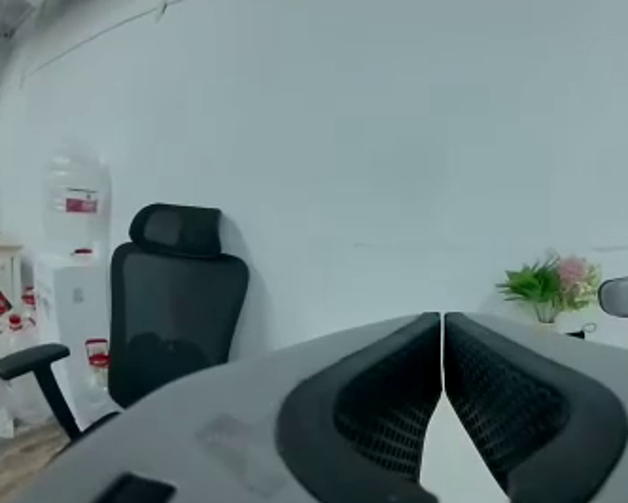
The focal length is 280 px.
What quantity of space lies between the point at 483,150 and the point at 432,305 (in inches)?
18.70

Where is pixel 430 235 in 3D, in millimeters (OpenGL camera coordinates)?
(316, 36, -757)

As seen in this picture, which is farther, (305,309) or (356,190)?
(305,309)

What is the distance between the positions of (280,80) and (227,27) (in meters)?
0.422

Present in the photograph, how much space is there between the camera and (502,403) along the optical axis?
67 millimetres

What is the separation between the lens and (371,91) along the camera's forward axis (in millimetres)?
786

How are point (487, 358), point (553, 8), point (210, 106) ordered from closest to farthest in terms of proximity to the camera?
1. point (487, 358)
2. point (553, 8)
3. point (210, 106)

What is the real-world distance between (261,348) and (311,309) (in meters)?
0.240

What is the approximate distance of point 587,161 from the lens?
529 mm

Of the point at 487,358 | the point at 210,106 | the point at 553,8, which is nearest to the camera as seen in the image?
the point at 487,358

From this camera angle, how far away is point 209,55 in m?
1.055

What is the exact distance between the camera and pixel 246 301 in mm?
1027

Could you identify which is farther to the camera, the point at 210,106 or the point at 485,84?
the point at 210,106

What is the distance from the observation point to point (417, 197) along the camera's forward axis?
761 mm

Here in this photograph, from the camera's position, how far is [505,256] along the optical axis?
2.207ft

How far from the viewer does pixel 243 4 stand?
98.4 centimetres

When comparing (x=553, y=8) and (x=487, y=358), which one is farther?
(x=553, y=8)

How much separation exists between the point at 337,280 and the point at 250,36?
95.8 cm

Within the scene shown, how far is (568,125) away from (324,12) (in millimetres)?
945

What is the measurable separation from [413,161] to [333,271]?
15.83 inches

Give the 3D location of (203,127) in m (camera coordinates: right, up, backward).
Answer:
(-0.441, 0.435, -1.066)

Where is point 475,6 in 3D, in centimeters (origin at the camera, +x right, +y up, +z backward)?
(46.6, 80.2, -60.4)

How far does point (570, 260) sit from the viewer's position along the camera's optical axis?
1.620 ft
